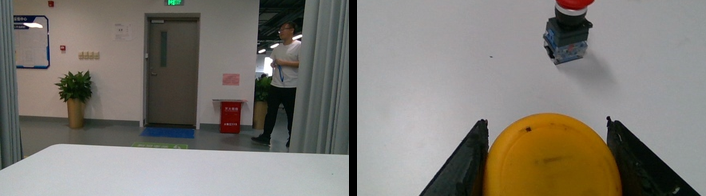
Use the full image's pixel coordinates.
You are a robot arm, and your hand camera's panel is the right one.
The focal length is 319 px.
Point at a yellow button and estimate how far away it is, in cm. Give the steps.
Position in the image: (553, 180)
Opposite edges: (484, 180), (621, 180)
Size in the image = 621 - 484 = 137 px
Real size ≈ 3.5 cm
Depth = focal length · real size / size in the image = 319 · 3.5 / 137 = 8.1 cm
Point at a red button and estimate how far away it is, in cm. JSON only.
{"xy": [569, 29], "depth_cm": 29.2}
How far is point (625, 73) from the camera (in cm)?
31.0
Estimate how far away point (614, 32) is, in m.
0.351
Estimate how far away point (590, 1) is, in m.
0.267
